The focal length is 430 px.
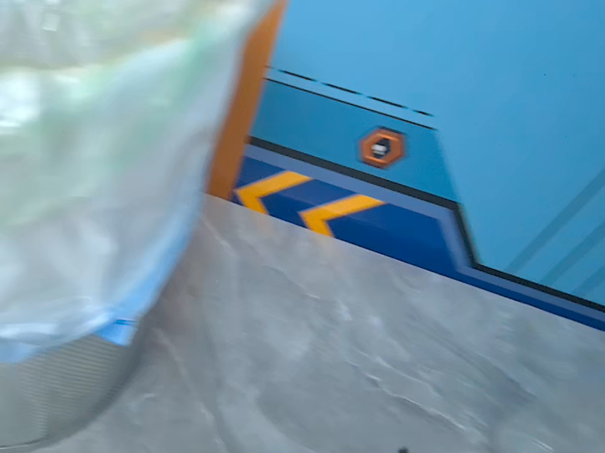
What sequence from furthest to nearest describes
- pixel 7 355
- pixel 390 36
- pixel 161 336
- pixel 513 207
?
1. pixel 513 207
2. pixel 390 36
3. pixel 161 336
4. pixel 7 355

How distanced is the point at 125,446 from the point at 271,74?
0.351 meters

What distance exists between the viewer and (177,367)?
0.360 m

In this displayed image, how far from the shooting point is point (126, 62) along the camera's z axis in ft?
0.368

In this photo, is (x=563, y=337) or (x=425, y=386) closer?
(x=425, y=386)

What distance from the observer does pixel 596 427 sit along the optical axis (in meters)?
0.488

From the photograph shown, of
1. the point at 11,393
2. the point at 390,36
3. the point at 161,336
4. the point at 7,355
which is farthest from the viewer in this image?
the point at 390,36

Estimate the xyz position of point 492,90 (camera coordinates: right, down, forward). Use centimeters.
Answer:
(15.7, -11.2, 45.9)

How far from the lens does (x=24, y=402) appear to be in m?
0.228

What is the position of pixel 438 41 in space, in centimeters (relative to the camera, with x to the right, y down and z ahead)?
(10.8, -14.9, 43.5)

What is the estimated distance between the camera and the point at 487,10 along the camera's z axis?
0.421m

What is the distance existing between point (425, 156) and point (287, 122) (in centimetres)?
14.2

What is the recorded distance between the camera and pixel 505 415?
0.458 m

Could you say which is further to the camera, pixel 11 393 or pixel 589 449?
pixel 589 449

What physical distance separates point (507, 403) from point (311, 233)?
23.7 centimetres

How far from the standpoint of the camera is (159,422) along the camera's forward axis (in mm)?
322

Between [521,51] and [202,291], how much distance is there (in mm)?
335

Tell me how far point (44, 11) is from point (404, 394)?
417 mm

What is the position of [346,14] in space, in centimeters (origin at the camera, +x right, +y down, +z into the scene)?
(3.2, -17.6, 42.3)

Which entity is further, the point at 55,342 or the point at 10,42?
the point at 10,42

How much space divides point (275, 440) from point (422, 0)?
36.1 cm

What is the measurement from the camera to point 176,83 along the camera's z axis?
12.6 cm

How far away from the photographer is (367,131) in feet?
1.603
